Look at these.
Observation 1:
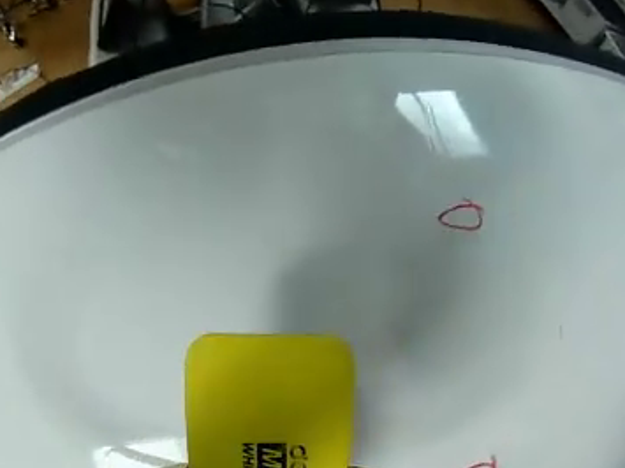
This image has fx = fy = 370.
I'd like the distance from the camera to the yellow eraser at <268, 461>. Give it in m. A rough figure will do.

0.08m

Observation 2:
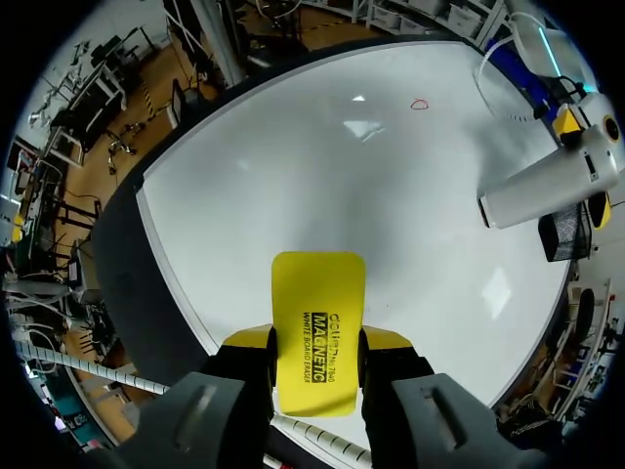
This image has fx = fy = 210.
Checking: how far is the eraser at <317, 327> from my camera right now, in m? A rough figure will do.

0.10m

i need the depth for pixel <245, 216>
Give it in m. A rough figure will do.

0.19m

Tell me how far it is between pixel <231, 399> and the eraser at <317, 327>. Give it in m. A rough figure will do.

0.06m

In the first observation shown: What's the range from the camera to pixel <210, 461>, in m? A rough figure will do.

0.08m

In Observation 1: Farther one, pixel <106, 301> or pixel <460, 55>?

pixel <460, 55>

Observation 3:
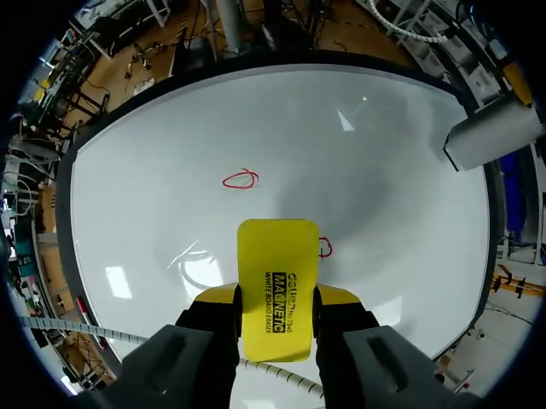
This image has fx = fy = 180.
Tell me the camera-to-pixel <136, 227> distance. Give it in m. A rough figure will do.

0.18m

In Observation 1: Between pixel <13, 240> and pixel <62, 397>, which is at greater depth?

pixel <13, 240>

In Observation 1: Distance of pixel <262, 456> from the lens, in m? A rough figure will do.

0.08m

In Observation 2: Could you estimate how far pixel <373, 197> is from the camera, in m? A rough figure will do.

0.19m

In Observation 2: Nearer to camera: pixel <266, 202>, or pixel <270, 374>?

pixel <270, 374>

